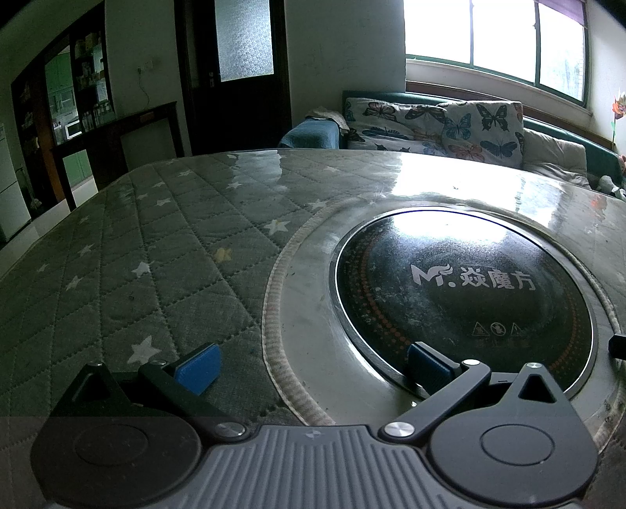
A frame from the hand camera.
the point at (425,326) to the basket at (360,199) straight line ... not in this picture
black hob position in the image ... (462,289)
